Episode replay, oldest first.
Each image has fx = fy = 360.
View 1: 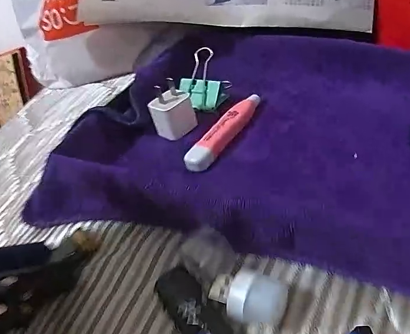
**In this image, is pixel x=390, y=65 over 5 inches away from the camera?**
yes

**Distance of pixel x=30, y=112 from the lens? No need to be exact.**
17 inches

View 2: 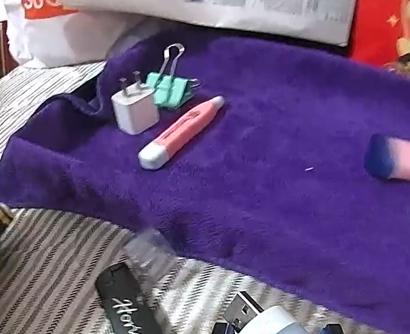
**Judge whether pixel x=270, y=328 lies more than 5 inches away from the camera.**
no

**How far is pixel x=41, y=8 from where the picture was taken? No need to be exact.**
14 inches

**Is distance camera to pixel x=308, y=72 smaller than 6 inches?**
no

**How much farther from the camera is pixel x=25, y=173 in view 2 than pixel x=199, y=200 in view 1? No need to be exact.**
2 inches

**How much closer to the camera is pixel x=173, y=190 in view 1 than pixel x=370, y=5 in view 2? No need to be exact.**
3 inches

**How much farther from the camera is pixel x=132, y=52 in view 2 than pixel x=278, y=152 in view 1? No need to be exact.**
4 inches

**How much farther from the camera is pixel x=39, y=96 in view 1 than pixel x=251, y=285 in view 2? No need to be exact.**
12 inches

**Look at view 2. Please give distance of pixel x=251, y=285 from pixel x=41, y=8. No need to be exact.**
14 inches

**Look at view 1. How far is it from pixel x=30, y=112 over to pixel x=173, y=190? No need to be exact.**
14 inches

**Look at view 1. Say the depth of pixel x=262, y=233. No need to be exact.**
7 inches

